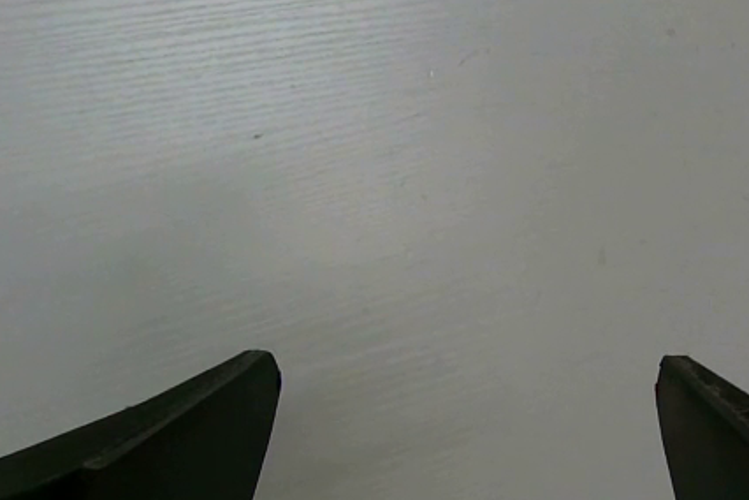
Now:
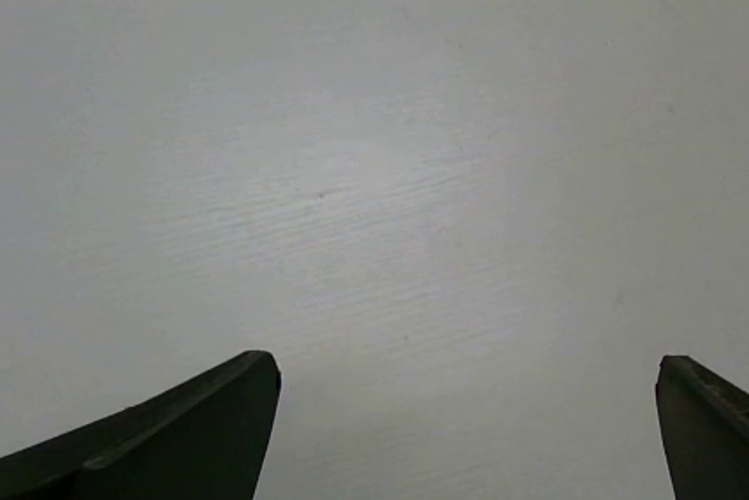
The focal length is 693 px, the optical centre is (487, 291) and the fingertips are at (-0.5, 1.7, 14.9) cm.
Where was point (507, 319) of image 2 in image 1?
[481, 285]
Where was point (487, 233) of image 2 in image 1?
[458, 182]
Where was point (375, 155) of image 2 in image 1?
[323, 84]
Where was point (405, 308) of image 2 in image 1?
[365, 275]
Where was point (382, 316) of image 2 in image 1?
[338, 284]
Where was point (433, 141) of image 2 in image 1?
[394, 66]
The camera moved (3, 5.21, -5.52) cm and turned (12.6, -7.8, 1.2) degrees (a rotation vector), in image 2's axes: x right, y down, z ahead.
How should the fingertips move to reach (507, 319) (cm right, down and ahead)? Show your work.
In image 1: (481, 285)
Lens distortion: small
Without the rotation = (481, 285) rotated by (-12.6, 7.8, -1.2) degrees = (579, 440)
Shift in y = 440 - 319 = 121 px
Pixels from centre = 440 - 291 = 149 px
Depth = (focal length * move down - pixels from centre * move ahead) / shift = (693 * 5.21 - 149 * (-5.52)) / 121 = (3610.53 - (-822.48)) / 121 = 4433.01 / 121 = 36.6 cm
Right of the camera = (x - centre x) * depth / focal length = (507 - 487) * 36.6 / 693 = 1.1 cm
Down from the camera = (y - centre y) * depth / focal length = (319 - 291) * 36.6 / 693 = 1.5 cm
From the fingertips = (right, down, depth) - fingertips = (1.1, 1.5, 36.6) - (-0.5, 1.7, 14.9) = (1.6, -0.2, 21.7) cm
Is that point where the fingertips would close? no
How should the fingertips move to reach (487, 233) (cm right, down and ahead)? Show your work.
In image 1: (458, 182)
Lens distortion: small
Without the rotation = (458, 182) rotated by (-12.6, 7.8, -1.2) degrees = (552, 335)
Shift in y = 335 - 233 = 102 px
Pixels from centre = 335 - 291 = 44 px
Depth = (focal length * move down - pixels from centre * move ahead) / shift = (693 * 5.21 - 44 * (-5.52)) / 102 = (3610.53 - (-242.88)) / 102 = 3853.41 / 102 = 37.8 cm
Right of the camera = (x - centre x) * depth / focal length = (487 - 487) * 37.8 / 693 = 0.0 cm
Down from the camera = (y - centre y) * depth / focal length = (233 - 291) * 37.8 / 693 = -3.2 cm
From the fingertips = (right, down, depth) - fingertips = (0.0, -3.2, 37.8) - (-0.5, 1.7, 14.9) = (0.5, -4.9, 22.9) cm
Is that point where the fingertips would close? no
